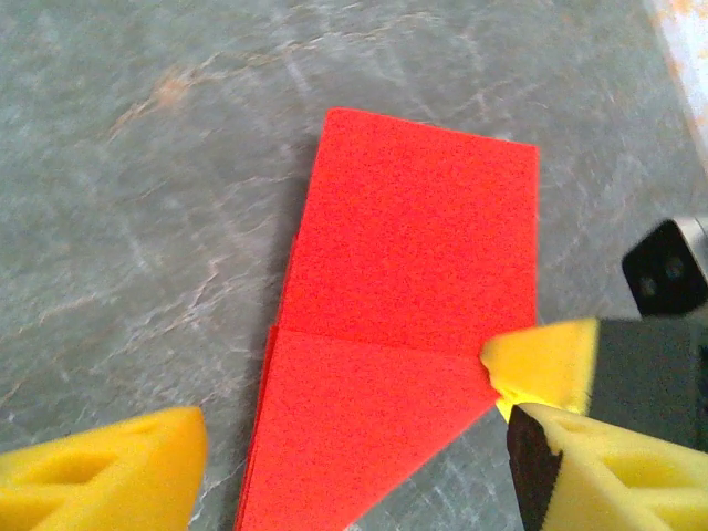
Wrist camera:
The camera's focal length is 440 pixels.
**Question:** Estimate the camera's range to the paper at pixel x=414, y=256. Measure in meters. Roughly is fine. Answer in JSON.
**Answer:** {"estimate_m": 0.18}

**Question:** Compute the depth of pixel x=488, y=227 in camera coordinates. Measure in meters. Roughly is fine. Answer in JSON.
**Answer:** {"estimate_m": 0.19}

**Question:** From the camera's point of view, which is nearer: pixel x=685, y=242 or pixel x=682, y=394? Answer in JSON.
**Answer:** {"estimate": "pixel x=682, y=394"}

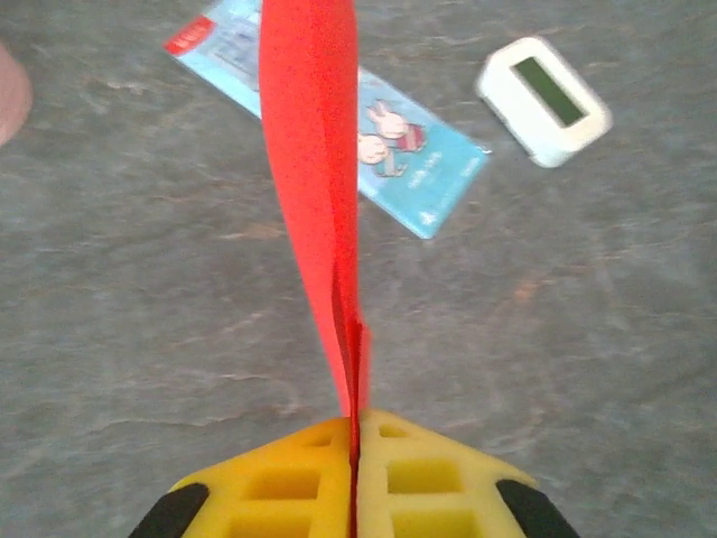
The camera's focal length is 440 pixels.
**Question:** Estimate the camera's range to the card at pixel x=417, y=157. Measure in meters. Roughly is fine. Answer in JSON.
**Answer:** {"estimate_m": 0.29}

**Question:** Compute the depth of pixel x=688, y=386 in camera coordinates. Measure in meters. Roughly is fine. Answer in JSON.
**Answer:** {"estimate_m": 0.28}

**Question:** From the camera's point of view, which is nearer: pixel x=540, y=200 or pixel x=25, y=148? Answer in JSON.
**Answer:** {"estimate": "pixel x=25, y=148"}

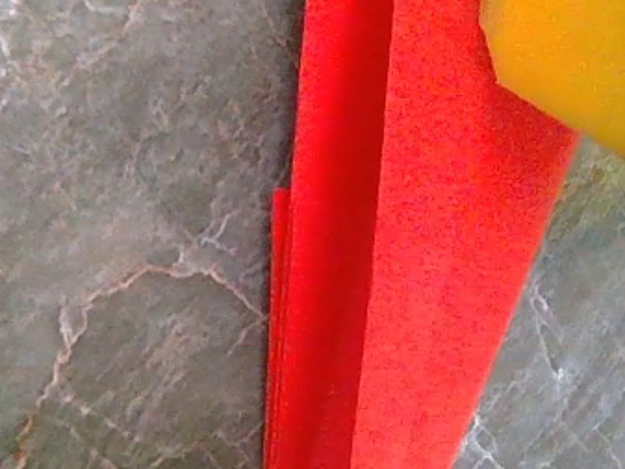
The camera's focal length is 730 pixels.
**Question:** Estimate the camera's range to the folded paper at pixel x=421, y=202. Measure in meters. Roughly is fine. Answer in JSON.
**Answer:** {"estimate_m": 0.10}

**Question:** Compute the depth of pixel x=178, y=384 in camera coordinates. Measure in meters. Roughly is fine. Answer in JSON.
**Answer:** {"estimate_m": 0.09}

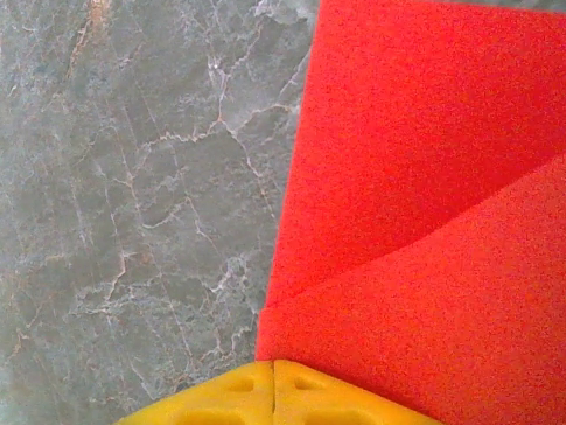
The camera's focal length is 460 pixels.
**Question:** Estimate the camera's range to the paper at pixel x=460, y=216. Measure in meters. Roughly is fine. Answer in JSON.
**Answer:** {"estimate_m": 0.06}

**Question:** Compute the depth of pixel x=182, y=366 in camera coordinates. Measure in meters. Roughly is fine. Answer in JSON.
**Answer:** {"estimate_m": 0.12}

